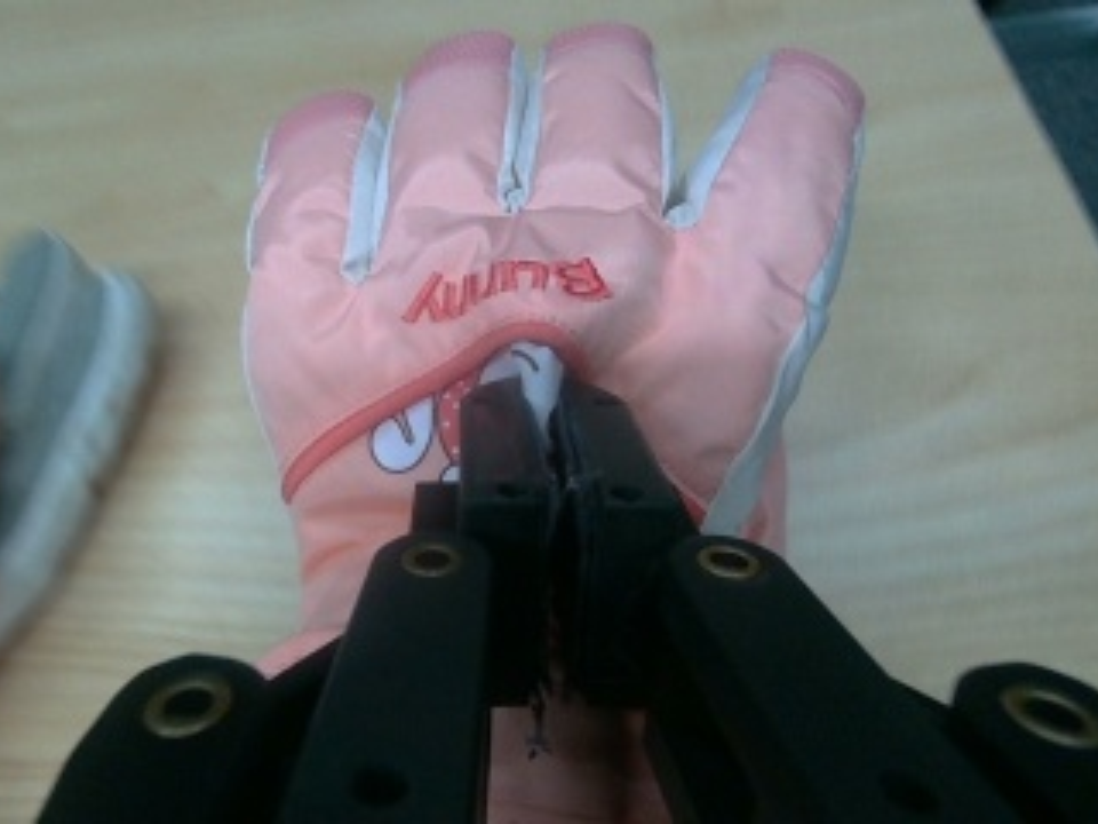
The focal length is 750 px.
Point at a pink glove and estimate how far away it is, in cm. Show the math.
Position in the image: (485, 235)
Endpoints: (249, 358), (824, 321)
Apparent size = sqrt((824 - 249)^2 + (358 - 321)^2) = 576 px
True size: about 9.8 cm
Distance from the camera = focal length * true size / apparent size = 750 * 9.8 / 576 = 12.8 cm
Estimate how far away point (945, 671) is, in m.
0.16
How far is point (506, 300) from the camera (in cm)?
11.9
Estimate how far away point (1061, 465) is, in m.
0.18
